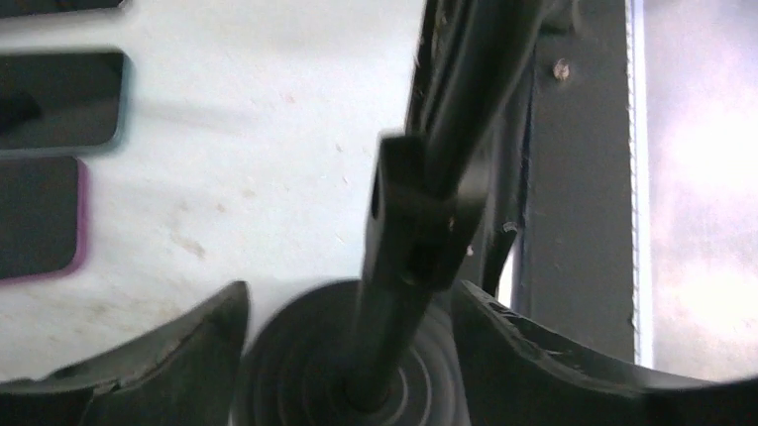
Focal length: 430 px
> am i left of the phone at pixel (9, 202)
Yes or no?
no
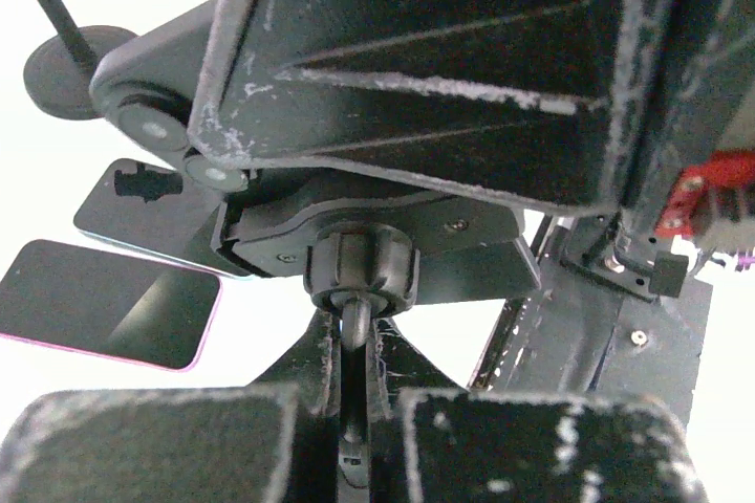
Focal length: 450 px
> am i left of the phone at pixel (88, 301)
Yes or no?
no
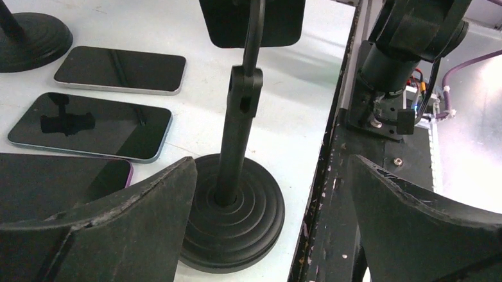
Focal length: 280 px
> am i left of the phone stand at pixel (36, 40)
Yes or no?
no
